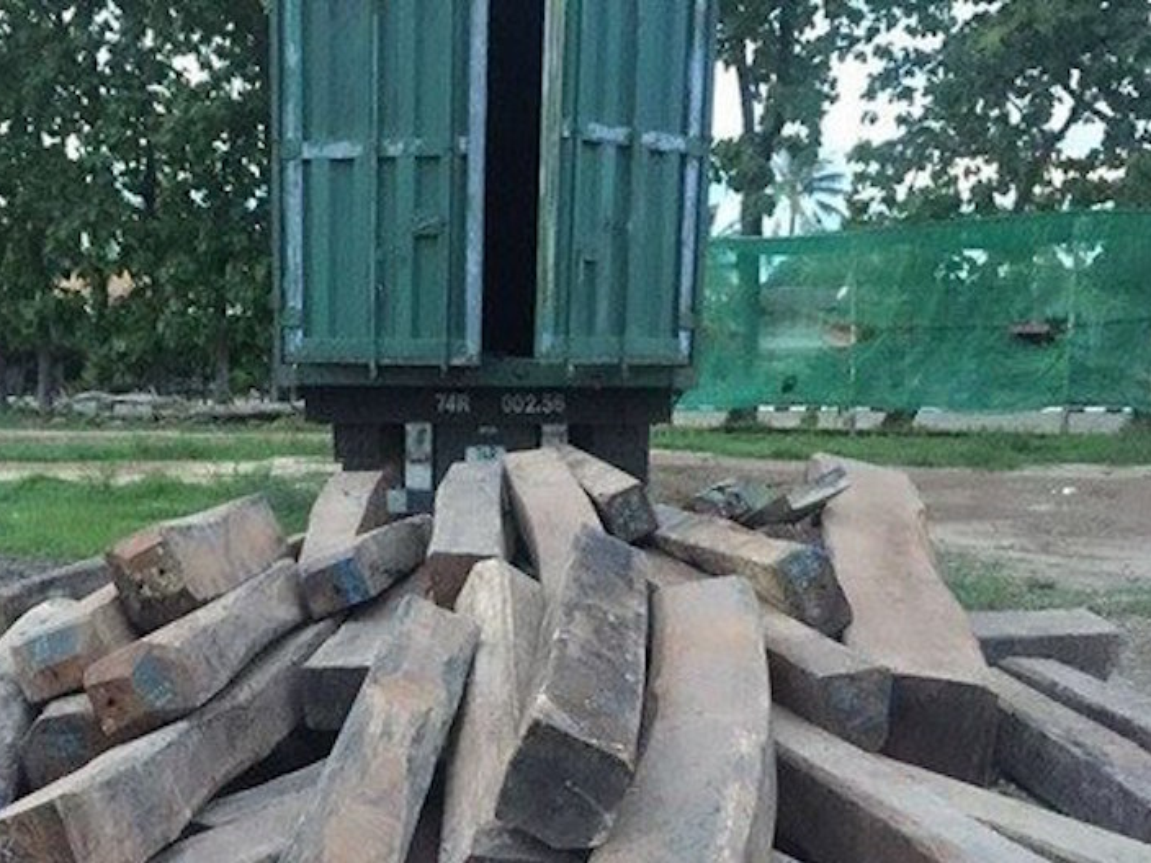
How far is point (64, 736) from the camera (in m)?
2.238
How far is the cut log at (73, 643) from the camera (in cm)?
232.2
